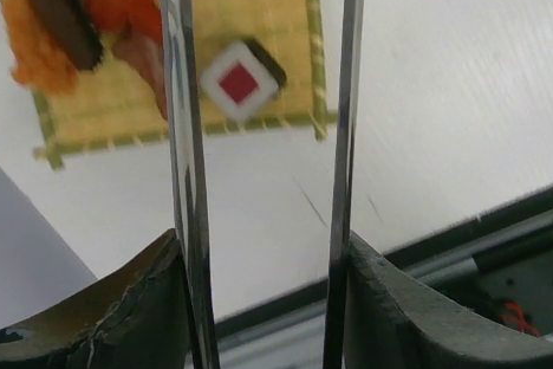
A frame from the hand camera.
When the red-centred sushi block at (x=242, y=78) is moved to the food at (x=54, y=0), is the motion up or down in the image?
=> up
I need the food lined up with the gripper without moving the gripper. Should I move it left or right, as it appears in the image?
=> right
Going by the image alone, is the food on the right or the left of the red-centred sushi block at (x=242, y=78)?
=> left
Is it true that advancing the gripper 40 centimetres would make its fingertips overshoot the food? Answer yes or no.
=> yes
